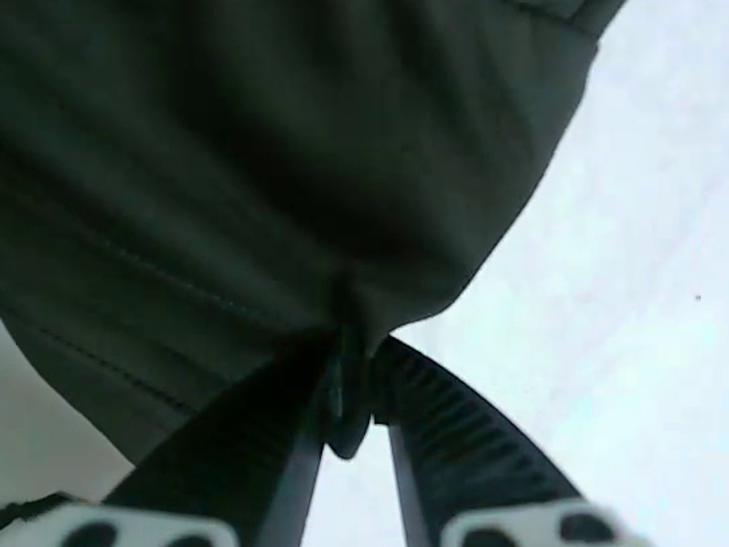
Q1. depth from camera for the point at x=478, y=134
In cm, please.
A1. Roughly 12.2 cm.

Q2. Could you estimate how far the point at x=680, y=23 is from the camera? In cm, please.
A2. Looks like 11.5 cm.

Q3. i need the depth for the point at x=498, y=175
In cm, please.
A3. Maybe 12.5 cm.

